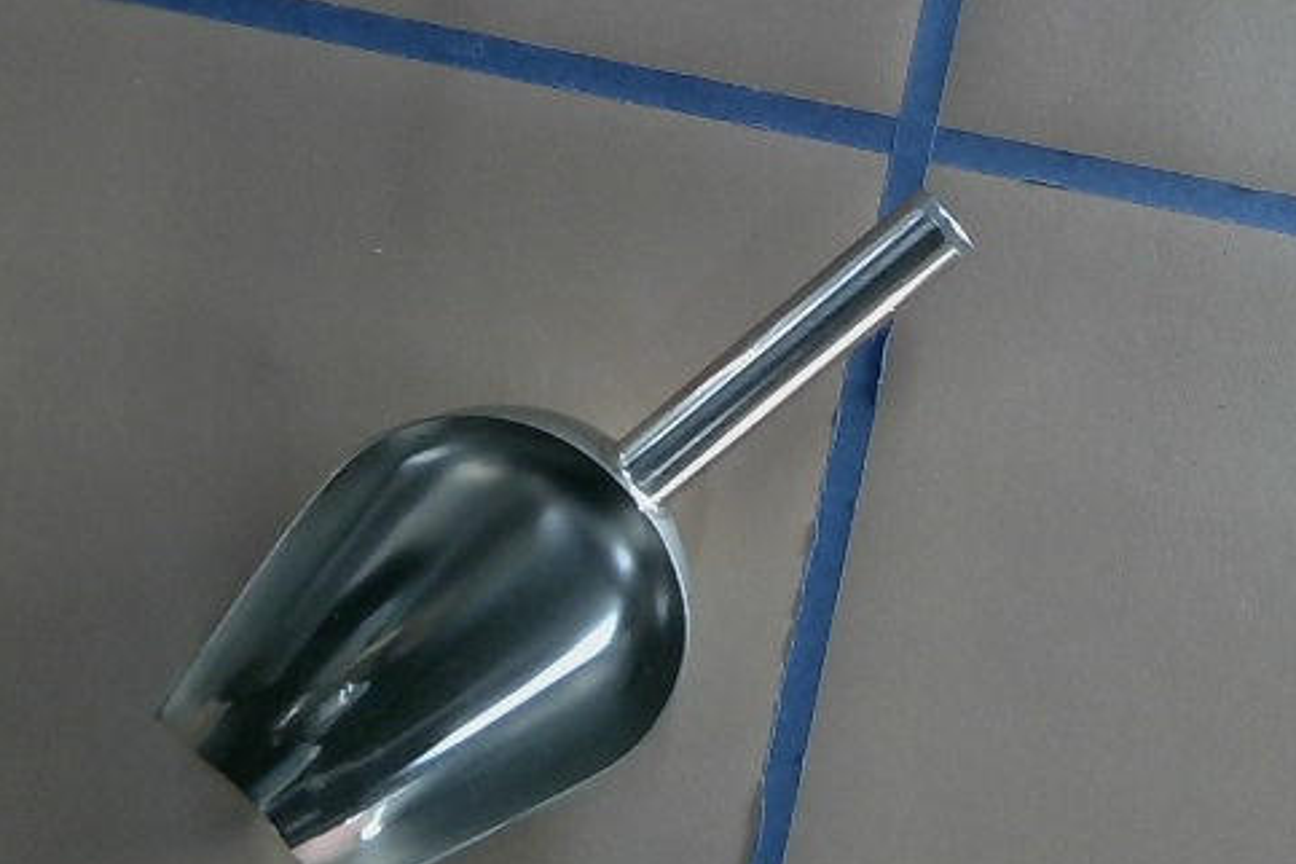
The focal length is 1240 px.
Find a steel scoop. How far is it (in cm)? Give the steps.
Pixel: (457, 637)
Edge pixels: (267, 813), (924, 196)
Size in the image = √((924 − 267)² + (813 − 196)²) = 901 px
Actual size ≈ 22.9 cm
Depth = focal length × actual size / size in the image = 1240 × 22.9 / 901 = 31.5 cm
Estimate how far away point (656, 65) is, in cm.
32.8
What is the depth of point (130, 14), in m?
0.325
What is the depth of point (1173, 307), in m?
0.333
